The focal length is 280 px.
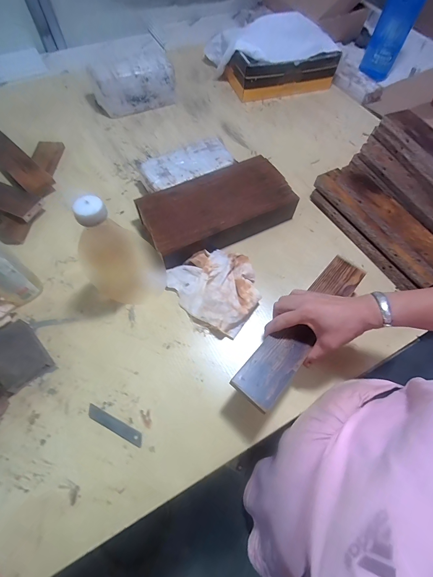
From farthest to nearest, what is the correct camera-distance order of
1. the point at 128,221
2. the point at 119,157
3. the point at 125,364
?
the point at 119,157 → the point at 128,221 → the point at 125,364

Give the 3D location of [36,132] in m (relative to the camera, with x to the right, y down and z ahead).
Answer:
(-0.490, -0.423, 0.748)

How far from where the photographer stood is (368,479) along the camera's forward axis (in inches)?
8.71

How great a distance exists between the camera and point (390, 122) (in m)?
0.548

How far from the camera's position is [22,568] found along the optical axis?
34.5 centimetres

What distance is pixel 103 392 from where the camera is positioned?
0.444 m

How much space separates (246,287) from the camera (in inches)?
19.99

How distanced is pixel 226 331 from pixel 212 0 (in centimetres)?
135.7

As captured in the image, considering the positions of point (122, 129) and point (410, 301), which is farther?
point (122, 129)

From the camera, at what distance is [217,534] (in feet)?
3.567

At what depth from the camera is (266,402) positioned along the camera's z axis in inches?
14.36

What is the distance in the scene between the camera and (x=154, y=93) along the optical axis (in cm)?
77.8

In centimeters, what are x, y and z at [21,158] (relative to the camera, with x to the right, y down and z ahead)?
(-46.3, -31.0, 65.4)

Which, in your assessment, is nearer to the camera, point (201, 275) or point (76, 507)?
point (76, 507)

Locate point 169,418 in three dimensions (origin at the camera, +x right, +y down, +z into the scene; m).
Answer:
(-0.073, 0.202, 0.429)

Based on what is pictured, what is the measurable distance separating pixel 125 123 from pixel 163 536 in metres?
1.485

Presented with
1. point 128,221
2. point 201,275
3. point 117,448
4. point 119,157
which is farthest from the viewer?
point 119,157

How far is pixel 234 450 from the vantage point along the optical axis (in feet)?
1.331

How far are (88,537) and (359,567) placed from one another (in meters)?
0.350

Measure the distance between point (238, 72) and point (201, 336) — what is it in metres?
0.812

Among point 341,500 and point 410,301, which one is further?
point 410,301

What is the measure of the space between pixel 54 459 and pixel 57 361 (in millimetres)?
144

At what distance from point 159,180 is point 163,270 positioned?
20.8 centimetres
